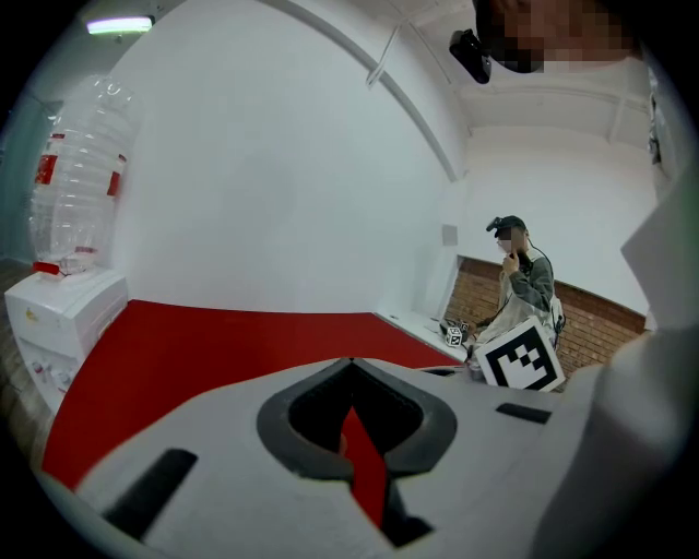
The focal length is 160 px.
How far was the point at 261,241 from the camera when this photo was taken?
540 millimetres

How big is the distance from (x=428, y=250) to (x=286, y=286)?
124.4cm

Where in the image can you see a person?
(522, 289)

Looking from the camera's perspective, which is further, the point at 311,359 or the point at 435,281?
the point at 435,281

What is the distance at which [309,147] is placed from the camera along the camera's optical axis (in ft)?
1.76

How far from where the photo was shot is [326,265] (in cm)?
74.4

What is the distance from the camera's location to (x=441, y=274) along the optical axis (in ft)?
5.11

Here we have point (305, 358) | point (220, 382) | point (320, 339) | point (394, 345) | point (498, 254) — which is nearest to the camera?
point (220, 382)

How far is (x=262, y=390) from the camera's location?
0.07 metres

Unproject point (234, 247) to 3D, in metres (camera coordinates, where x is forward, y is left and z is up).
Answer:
(0.484, 0.389, 0.106)

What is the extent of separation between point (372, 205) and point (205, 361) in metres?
0.91

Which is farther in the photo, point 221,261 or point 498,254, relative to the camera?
point 498,254

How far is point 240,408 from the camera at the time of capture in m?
0.05

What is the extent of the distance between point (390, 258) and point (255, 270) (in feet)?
2.58

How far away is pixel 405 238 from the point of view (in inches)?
43.14

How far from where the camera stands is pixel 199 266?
424mm

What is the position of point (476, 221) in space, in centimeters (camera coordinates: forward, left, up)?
(136.6, -127.2, 58.0)

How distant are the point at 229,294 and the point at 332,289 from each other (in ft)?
1.49
